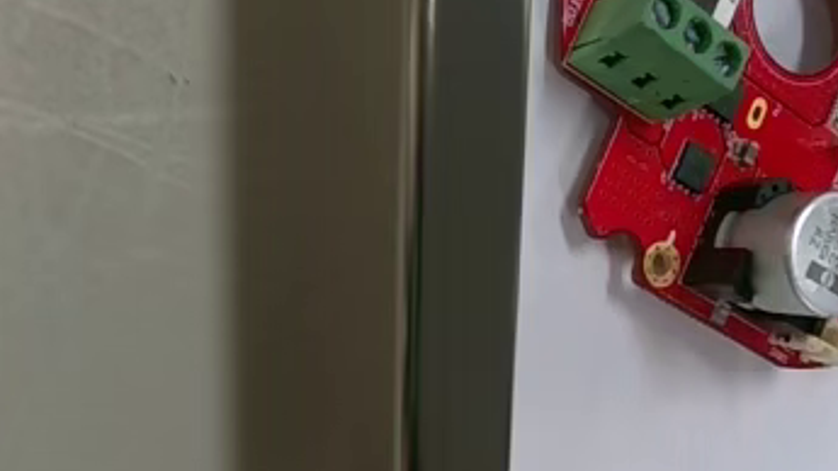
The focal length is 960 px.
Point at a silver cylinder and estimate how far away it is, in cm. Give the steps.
Location: (800, 256)
Endpoints: (799, 195), (799, 314)
Size in the image = 314 - 195 = 119 px
Actual size ≈ 1.4 cm
Depth = focal length * actual size / size in the image = 960 * 1.4 / 119 = 11.3 cm
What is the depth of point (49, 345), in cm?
9.8
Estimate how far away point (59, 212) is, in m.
0.095
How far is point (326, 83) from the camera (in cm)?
10.8
